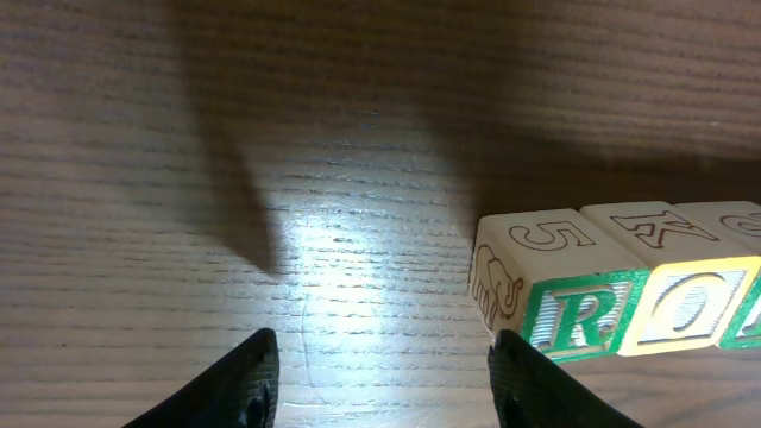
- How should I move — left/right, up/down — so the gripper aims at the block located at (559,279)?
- 39 mm to the right / 22 mm up
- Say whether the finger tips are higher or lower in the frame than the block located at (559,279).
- lower
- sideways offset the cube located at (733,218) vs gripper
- 99 mm to the right
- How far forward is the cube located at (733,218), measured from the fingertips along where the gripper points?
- 26 mm
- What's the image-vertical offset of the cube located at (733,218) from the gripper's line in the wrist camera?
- 24 mm up
